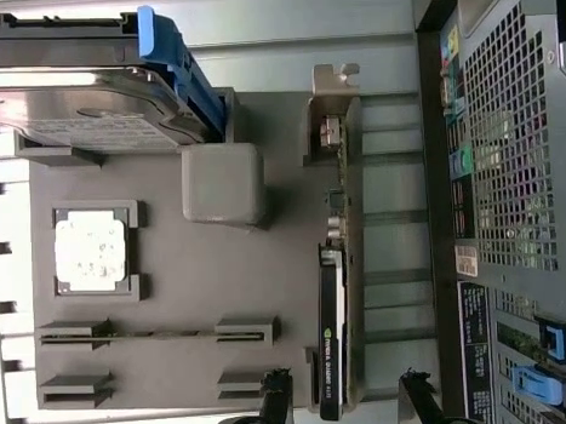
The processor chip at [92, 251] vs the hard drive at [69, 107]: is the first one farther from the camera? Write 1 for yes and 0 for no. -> 1
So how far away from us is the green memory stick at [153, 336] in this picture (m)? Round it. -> 0.30
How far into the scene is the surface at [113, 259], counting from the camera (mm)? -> 304
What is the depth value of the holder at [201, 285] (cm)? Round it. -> 32
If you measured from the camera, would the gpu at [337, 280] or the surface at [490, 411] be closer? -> gpu at [337, 280]
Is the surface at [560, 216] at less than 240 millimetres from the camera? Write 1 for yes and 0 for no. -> 1
